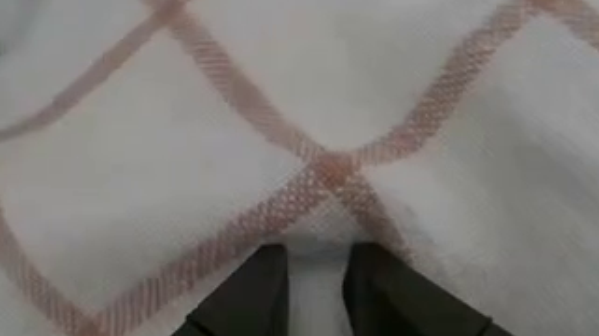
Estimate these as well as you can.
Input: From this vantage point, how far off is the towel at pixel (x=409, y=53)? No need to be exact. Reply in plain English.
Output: Approximately 5 in.
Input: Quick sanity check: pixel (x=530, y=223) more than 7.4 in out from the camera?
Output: no
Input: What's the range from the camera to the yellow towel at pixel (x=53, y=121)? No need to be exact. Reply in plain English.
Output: I don't see any yellow towel in this image.
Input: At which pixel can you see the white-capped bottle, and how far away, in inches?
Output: I can't find the white-capped bottle in this picture.
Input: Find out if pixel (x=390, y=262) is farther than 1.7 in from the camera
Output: yes
